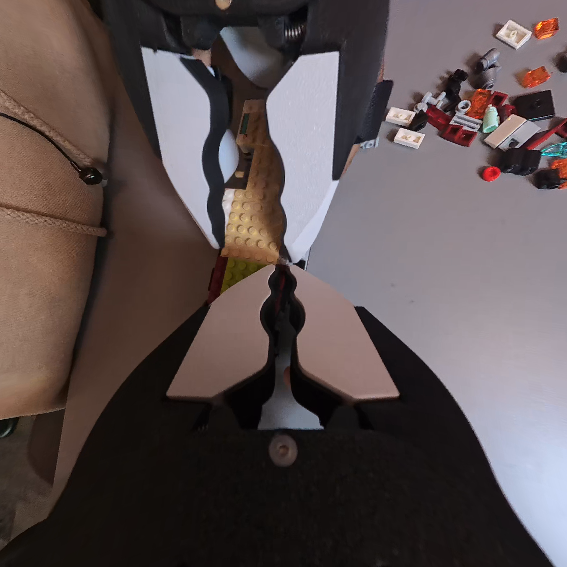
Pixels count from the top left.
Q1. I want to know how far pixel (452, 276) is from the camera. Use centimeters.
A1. 14.1 cm

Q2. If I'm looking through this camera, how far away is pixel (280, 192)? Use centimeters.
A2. 11.0 cm

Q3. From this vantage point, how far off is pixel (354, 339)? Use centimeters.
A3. 8.1 cm

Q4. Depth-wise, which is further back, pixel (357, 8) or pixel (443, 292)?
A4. pixel (443, 292)

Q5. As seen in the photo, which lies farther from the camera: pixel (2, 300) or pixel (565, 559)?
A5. pixel (2, 300)

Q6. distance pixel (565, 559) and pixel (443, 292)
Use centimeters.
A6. 13.6 cm

